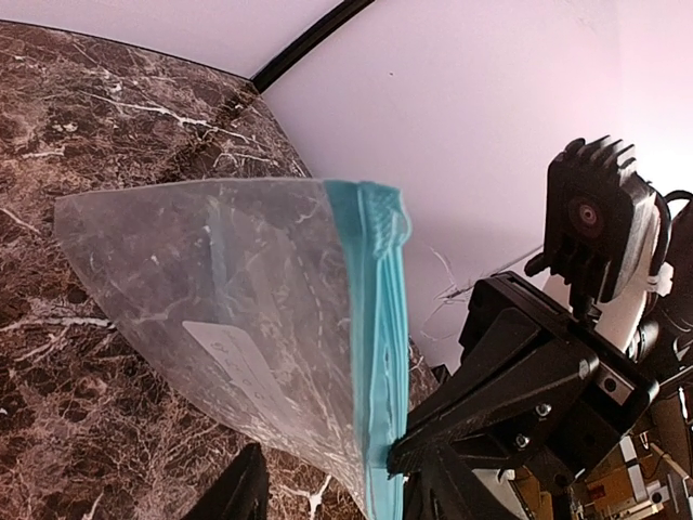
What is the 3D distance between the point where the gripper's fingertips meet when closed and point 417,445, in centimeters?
3.3

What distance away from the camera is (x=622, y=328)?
0.403 ft

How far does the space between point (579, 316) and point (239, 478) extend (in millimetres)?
142

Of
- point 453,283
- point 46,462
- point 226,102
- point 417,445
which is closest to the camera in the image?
point 417,445

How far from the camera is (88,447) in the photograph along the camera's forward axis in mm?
175

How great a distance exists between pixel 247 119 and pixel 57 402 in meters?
0.523

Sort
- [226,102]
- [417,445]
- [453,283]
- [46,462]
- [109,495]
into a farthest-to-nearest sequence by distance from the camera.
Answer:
1. [453,283]
2. [226,102]
3. [109,495]
4. [46,462]
5. [417,445]

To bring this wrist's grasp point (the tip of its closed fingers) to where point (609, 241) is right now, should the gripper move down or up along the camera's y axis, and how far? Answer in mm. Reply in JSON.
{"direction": "up", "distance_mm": 61}

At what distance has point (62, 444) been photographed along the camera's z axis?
163mm

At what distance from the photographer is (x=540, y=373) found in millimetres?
120

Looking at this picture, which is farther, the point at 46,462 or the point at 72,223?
the point at 72,223

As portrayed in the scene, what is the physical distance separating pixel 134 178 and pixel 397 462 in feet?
1.104

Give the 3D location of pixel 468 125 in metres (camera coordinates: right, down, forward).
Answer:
(0.241, -0.251, 0.623)

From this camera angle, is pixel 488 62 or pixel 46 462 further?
pixel 488 62

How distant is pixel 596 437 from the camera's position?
0.118m

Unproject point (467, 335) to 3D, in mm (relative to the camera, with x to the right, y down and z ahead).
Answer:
(68, 39, 185)

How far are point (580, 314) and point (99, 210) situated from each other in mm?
324

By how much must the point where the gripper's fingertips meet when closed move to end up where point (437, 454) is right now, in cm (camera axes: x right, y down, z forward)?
(2.6, 0.1, 0.1)

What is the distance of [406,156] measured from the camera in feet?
2.223

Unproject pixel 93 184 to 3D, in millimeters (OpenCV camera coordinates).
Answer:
(-215, -68, 275)

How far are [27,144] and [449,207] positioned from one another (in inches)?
25.32

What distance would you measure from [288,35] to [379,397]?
0.753 m

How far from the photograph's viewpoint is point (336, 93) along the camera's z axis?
70.5 cm

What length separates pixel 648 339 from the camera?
0.518 feet

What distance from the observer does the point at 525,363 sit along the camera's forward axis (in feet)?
0.410

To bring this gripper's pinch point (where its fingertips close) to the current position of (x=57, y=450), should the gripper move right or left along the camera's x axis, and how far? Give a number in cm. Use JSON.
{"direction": "left", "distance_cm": 17.0}

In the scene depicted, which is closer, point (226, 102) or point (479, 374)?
point (479, 374)
